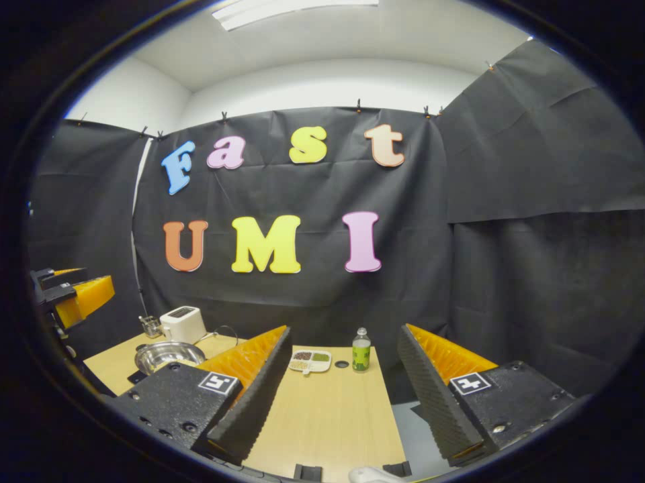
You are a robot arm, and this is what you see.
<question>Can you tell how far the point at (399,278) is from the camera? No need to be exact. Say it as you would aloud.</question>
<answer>Ninety-six centimetres.</answer>
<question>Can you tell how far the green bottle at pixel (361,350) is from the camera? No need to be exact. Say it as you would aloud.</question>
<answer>Sixty-two centimetres.</answer>
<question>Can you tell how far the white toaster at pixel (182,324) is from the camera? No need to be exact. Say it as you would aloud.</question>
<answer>Seventy-four centimetres.</answer>
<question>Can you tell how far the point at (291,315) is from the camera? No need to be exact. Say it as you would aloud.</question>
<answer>One hundred one centimetres.</answer>
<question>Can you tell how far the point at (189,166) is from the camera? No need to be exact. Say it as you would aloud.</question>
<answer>One hundred five centimetres.</answer>
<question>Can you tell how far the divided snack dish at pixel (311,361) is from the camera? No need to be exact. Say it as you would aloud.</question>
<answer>Seventy-two centimetres.</answer>
